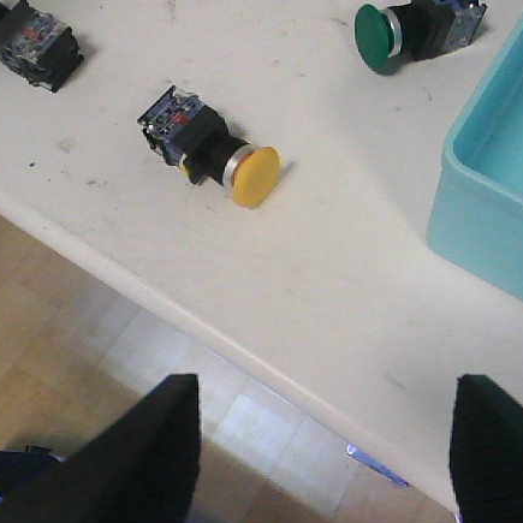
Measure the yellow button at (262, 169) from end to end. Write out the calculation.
Physical size ≈ 3.8 cm
Edges: (233, 199), (278, 154)
Apparent size = √((278 − 233)² + (199 − 154)²) = 64 px
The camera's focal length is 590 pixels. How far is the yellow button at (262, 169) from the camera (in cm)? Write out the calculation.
Distance from the camera = focal length × physical size ÷ apparent size = 590 × 3.8 ÷ 64 = 35.0 cm
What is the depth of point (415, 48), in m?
0.38
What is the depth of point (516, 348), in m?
0.33
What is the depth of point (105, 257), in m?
0.34
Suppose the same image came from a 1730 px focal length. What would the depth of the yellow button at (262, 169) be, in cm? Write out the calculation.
Distance from the camera = focal length × physical size ÷ apparent size = 1730 × 3.8 ÷ 64 = 102.7 cm
